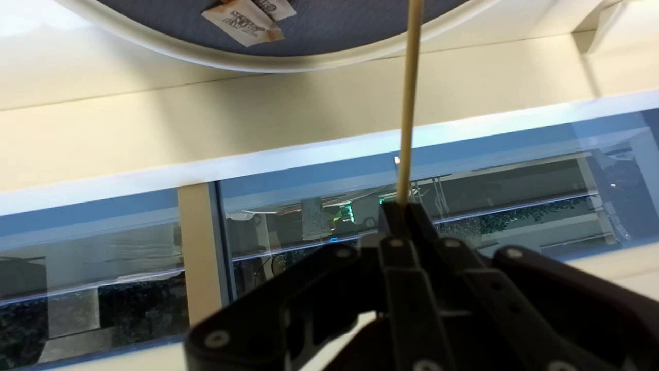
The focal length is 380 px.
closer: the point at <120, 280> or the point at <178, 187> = point at <178, 187>
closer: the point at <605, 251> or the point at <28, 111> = point at <28, 111>
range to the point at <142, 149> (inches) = 17.9
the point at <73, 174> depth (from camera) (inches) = 17.5
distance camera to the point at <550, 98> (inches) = 19.7
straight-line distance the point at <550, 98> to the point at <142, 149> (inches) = 20.6
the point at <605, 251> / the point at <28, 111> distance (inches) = 30.8
